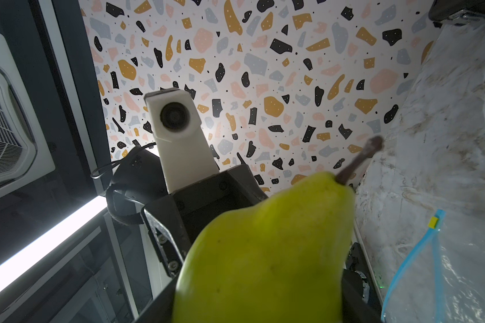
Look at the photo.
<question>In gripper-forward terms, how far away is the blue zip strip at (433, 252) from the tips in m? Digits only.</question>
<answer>0.138</answer>
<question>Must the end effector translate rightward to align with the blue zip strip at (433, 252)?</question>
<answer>Yes.</answer>
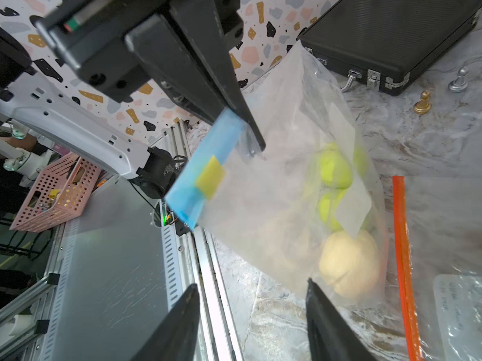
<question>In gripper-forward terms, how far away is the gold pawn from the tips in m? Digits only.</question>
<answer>0.319</answer>
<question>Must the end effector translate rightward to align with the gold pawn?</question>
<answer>Yes.</answer>
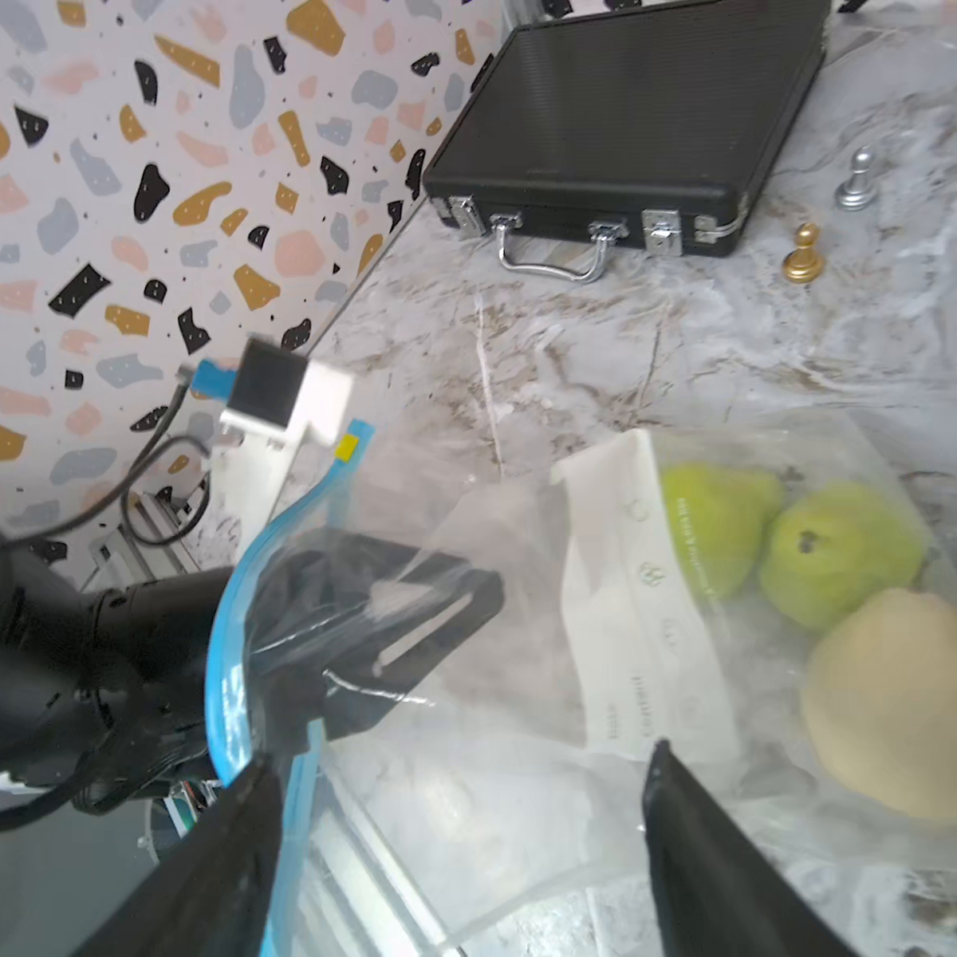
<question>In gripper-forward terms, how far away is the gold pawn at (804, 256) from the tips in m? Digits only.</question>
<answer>0.338</answer>
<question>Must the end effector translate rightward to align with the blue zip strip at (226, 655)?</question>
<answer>No.</answer>
